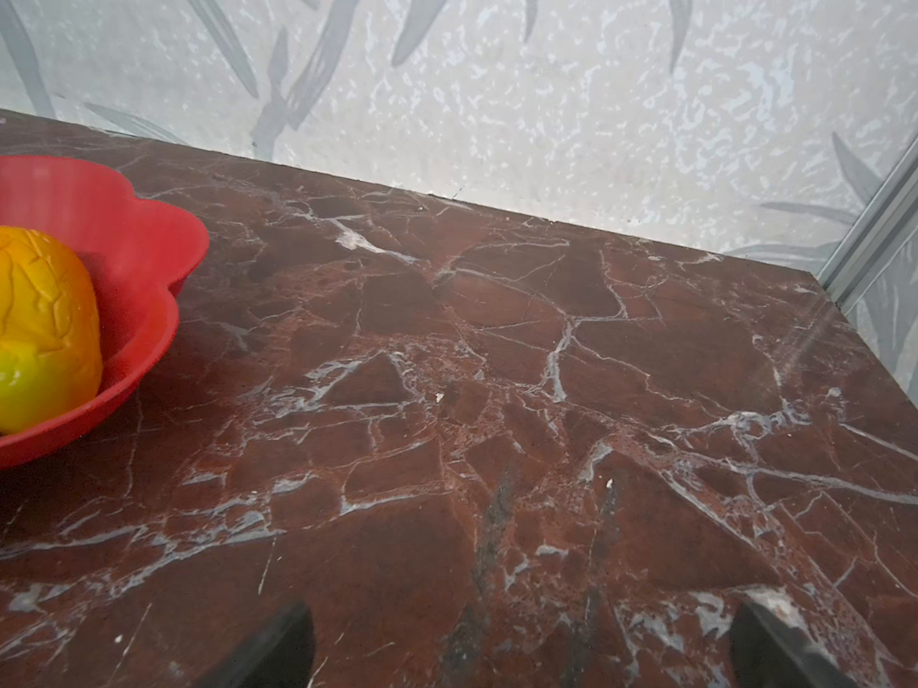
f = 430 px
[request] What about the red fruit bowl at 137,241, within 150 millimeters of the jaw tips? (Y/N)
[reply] N.
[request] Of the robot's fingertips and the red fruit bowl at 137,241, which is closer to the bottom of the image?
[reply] The robot's fingertips.
